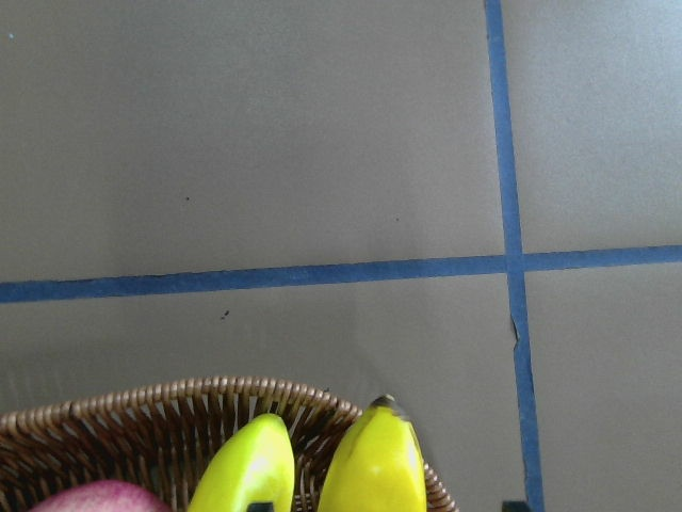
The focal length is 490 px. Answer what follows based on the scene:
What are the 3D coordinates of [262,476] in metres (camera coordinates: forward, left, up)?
(0.188, 0.030, -0.084)

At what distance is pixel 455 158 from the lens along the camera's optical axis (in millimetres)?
276

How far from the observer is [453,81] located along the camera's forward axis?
280 millimetres

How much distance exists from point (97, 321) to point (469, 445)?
20.1cm

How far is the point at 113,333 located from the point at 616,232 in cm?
28.1

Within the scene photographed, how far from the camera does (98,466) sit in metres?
0.226

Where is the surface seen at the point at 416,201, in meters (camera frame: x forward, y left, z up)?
(0.270, -0.040, 0.029)

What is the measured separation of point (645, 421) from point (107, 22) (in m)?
0.366

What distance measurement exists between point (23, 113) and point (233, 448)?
0.633 ft

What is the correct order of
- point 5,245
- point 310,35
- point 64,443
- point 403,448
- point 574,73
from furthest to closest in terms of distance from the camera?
point 574,73, point 310,35, point 5,245, point 64,443, point 403,448

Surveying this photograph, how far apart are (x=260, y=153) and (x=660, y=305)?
245 mm

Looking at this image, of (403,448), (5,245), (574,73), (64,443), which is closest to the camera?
(403,448)

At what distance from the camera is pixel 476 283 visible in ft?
0.891

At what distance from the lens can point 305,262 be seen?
10.17 inches

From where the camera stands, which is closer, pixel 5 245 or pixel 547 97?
pixel 5 245

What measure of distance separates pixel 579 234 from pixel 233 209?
19.5 centimetres

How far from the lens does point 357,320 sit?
10.23 inches

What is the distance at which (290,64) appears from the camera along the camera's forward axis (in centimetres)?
26.6

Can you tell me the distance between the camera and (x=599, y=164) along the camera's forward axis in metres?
0.289

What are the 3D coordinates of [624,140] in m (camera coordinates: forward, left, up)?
(0.293, -0.168, 0.068)

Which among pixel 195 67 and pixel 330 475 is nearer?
pixel 330 475

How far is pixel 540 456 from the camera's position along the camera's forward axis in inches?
10.59
